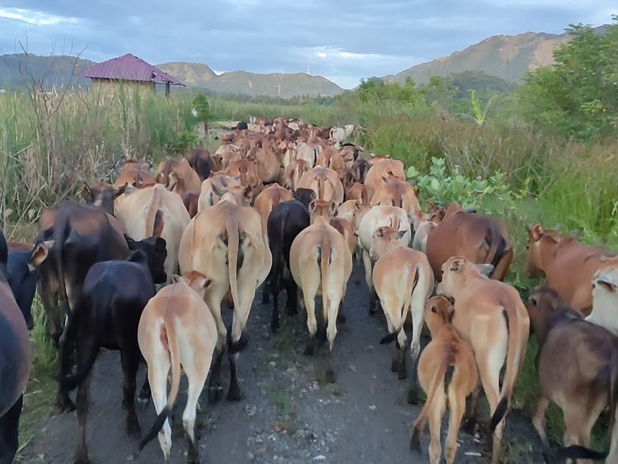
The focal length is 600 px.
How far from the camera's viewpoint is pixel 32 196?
724 centimetres

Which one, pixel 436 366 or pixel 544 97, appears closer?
pixel 436 366

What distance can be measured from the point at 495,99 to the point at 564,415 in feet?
63.0

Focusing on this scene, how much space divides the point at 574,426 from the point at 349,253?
2.30 m

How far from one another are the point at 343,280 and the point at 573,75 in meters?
14.8

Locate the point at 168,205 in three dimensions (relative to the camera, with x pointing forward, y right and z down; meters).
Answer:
(5.33, -1.24, -0.23)

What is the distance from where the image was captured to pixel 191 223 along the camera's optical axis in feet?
15.4

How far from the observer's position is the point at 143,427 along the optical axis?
4049 millimetres

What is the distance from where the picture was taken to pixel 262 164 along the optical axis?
9231 millimetres

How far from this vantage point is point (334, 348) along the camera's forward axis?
5.27m

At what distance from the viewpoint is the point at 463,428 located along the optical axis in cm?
412

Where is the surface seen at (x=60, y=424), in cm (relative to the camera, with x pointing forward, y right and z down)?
(400, -165, 128)

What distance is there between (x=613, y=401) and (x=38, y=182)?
6611 millimetres

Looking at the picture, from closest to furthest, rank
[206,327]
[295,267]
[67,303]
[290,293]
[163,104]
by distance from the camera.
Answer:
[206,327] < [67,303] < [295,267] < [290,293] < [163,104]

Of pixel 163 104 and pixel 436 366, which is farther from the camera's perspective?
pixel 163 104

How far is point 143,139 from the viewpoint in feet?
38.4

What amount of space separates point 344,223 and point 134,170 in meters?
2.65

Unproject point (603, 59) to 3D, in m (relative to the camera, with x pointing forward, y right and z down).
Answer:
(16.43, 8.00, -4.68)

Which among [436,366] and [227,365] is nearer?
[436,366]

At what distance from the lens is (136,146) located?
37.5 ft

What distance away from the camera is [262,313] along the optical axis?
6.11 m

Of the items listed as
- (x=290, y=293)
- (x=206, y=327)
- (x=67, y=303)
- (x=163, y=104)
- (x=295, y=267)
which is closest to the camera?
(x=206, y=327)

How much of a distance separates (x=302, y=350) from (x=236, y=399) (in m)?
1.00
